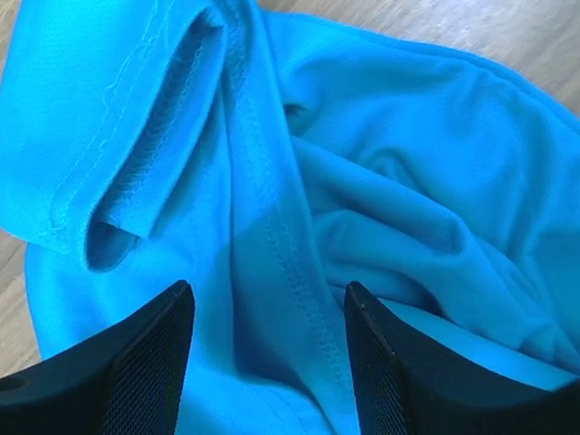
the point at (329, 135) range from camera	17.6 cm
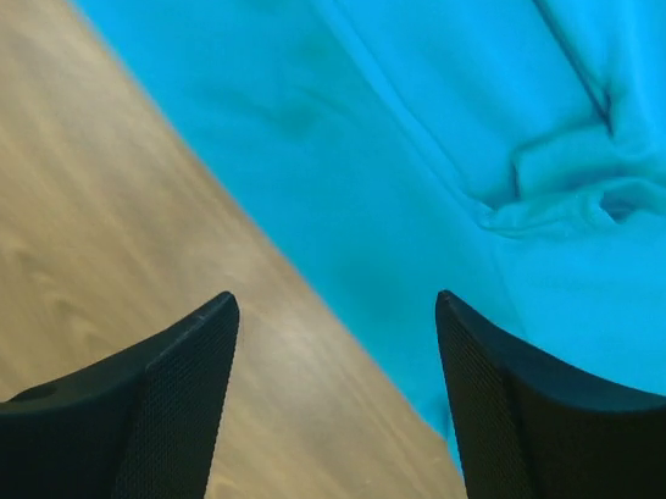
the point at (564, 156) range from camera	21.2 cm
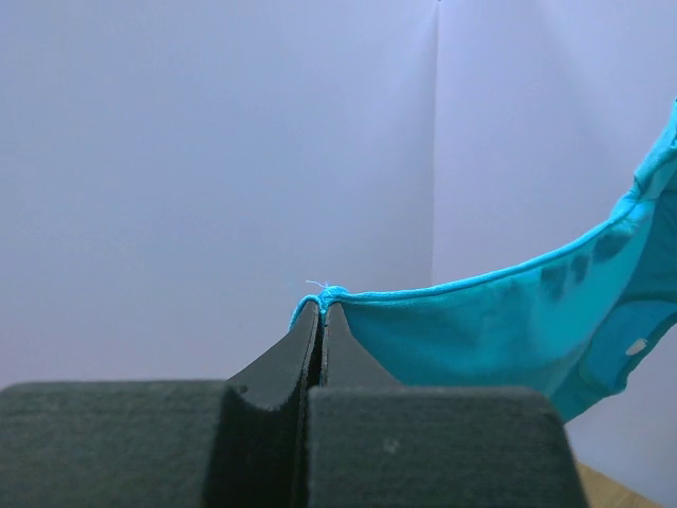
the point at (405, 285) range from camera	105.6 cm
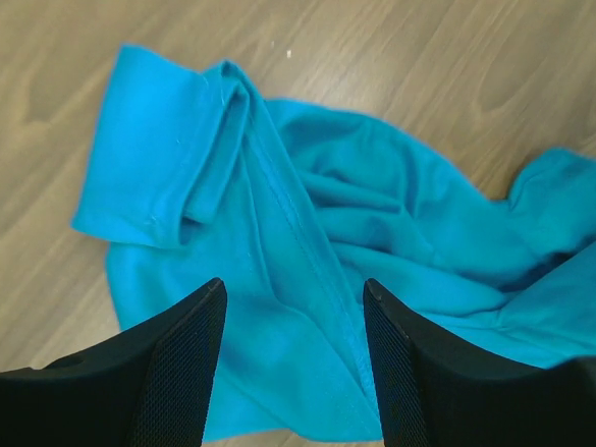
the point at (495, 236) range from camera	24.9 cm
